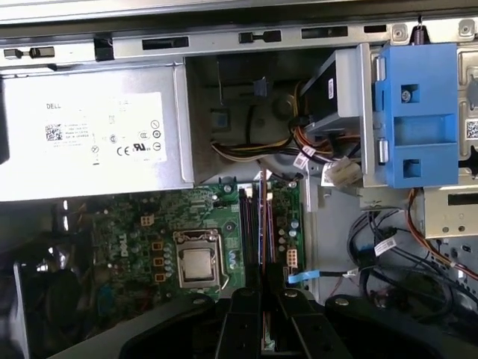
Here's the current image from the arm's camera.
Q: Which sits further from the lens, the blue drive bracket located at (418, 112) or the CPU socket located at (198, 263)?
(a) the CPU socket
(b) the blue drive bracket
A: a
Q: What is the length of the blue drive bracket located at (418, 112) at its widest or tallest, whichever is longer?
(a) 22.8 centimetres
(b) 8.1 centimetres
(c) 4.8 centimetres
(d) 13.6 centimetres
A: b
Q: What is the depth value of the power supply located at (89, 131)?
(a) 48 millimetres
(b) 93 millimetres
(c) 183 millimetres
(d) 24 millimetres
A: c
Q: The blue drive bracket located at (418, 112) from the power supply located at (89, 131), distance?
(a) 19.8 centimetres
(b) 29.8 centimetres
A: a
